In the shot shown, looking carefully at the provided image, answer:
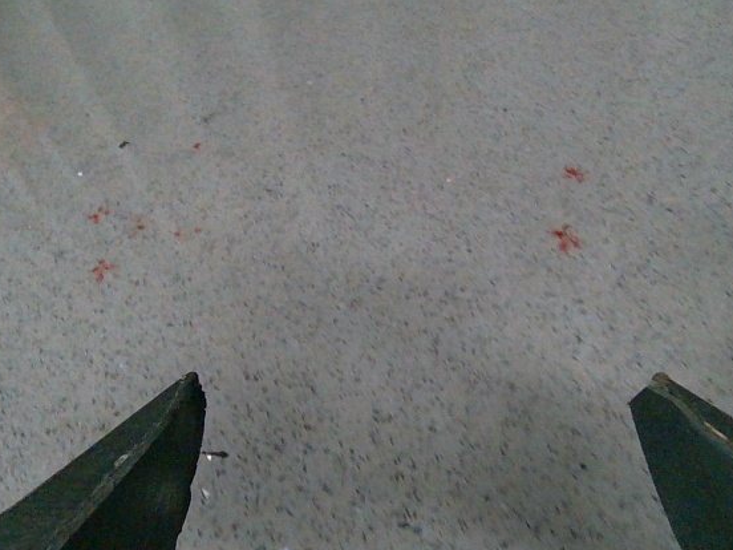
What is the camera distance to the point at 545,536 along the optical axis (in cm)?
17.5

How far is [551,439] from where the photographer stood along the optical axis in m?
0.20

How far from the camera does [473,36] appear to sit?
0.40 m

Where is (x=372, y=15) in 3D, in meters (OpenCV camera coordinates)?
(0.005, -0.220, 0.449)

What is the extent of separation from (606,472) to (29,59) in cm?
61.6

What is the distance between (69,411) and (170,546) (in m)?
0.19

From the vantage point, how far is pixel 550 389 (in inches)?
8.17

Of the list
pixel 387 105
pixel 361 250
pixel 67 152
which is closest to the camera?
pixel 361 250

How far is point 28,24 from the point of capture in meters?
0.60

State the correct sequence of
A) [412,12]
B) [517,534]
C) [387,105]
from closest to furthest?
[517,534] → [387,105] → [412,12]

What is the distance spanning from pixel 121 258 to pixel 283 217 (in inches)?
3.83

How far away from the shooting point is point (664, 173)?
27.1cm

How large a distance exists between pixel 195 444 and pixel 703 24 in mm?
412

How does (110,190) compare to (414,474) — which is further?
(110,190)

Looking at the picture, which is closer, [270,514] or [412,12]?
[270,514]

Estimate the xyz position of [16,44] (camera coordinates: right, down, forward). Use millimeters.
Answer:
(-372, -245, 564)

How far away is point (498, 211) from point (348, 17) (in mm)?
274

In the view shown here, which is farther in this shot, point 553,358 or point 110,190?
point 110,190

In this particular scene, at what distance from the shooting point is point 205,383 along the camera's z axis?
0.24 meters

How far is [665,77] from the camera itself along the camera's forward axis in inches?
12.68

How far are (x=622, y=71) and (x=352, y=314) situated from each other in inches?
9.46

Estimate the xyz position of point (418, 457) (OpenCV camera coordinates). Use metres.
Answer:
(0.020, 0.069, 0.200)

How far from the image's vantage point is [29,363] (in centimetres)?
26.7
